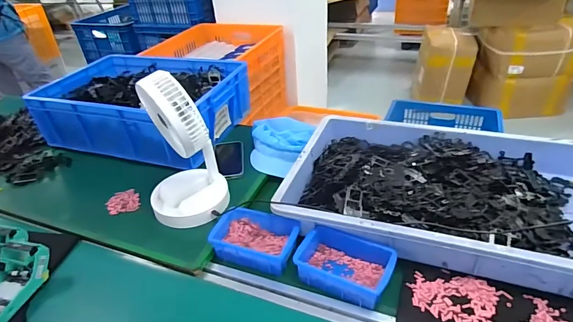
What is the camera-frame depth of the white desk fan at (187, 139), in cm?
74.2
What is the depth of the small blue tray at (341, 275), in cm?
63.9
